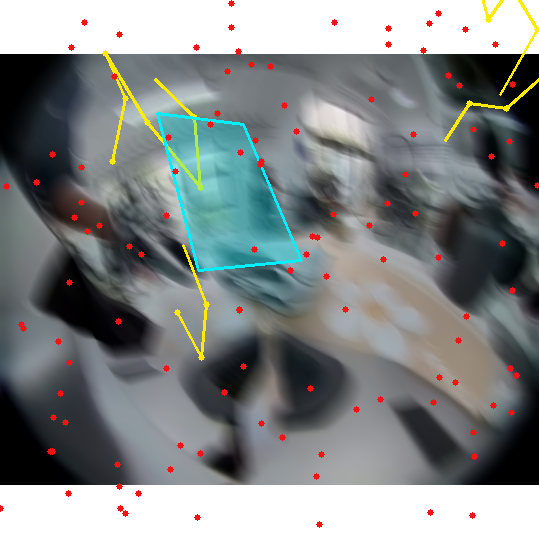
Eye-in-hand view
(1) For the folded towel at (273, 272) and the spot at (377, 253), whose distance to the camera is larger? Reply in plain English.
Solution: That would be the spot at (377, 253).
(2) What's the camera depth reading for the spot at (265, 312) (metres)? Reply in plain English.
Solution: 0.19 m from the camera.
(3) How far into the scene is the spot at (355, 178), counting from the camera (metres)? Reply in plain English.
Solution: Roughly 3.63 m from the viewpoint.
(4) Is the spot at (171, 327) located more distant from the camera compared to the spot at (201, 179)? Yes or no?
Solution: no
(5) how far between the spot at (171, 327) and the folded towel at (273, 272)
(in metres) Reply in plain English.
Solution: I'd say 0.19 m.
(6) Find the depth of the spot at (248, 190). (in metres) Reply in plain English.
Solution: Estimated at 2.52 m.
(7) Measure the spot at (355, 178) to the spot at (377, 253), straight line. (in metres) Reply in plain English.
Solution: About 5.42 m, straight-line.
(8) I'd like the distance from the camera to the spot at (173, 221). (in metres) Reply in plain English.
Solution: I'd estimate 2.59 m.
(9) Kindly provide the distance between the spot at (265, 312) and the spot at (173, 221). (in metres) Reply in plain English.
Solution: It comes to 3.64 m.
